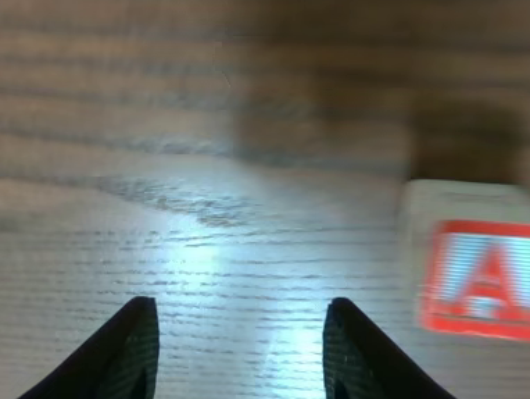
1. What's the straight-line gap from fingertip to the red-and-white block at (490, 249)?
2.8 inches
